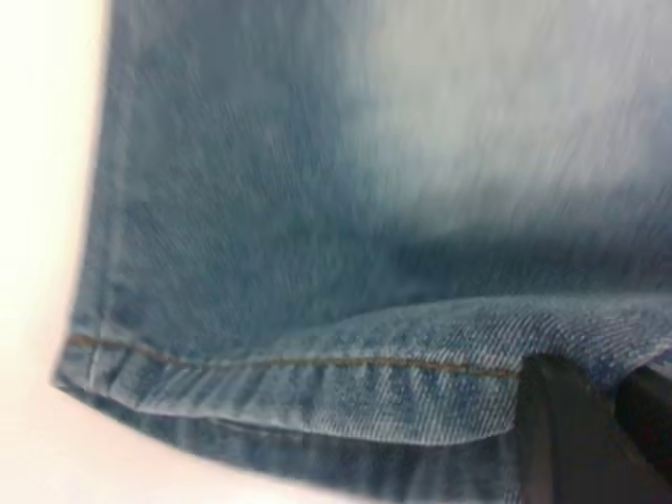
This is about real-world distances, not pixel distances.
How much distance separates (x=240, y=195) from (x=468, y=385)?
9.2 centimetres

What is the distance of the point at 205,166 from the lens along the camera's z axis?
18.8cm

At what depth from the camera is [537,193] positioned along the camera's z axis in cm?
16.3

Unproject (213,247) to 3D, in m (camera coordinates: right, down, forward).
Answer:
(-0.038, -0.004, 0.189)

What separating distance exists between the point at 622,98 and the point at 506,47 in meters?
0.031

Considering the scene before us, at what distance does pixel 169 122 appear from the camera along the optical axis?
0.189 m

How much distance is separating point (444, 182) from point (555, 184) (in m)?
0.028

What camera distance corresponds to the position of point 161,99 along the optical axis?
18.8 cm

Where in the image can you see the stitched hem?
[295, 368]

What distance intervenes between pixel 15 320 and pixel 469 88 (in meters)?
0.160

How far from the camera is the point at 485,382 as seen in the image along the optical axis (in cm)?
12.3

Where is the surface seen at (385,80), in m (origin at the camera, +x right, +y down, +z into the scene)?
(0.011, -0.048, 0.171)

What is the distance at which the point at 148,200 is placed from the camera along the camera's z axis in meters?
0.192

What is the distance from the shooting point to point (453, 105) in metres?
0.168

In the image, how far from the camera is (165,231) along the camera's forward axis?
0.628 ft
